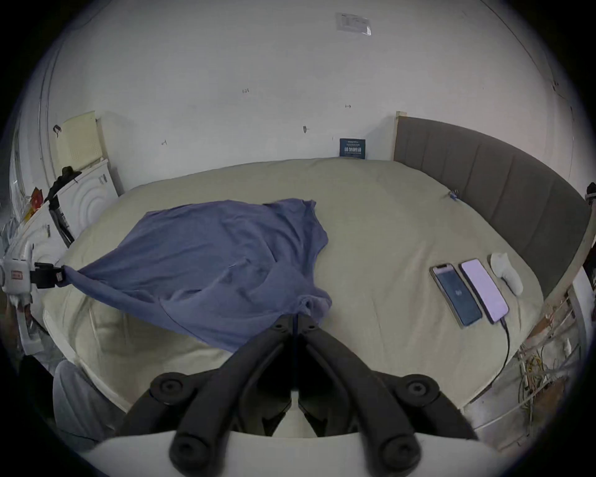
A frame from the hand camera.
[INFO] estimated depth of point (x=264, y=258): 29.6 cm.
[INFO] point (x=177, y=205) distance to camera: 57.3 cm.
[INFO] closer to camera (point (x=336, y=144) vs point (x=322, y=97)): Point (x=322, y=97).
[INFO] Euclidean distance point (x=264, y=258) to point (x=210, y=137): 105.5 cm.
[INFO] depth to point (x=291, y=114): 88.7 cm.
